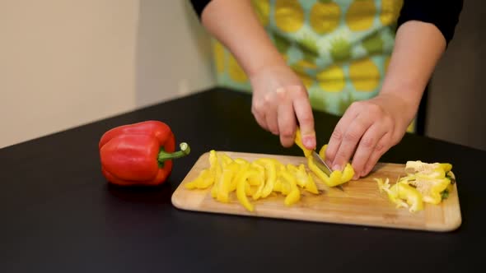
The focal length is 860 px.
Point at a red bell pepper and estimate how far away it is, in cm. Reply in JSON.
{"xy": [139, 154], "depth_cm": 106.8}
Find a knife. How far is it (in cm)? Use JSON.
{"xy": [323, 166], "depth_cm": 109.9}
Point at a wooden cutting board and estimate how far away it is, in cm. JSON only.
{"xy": [327, 201], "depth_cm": 103.5}
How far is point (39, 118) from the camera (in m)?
1.261
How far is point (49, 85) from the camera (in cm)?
126.2
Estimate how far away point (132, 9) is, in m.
1.363
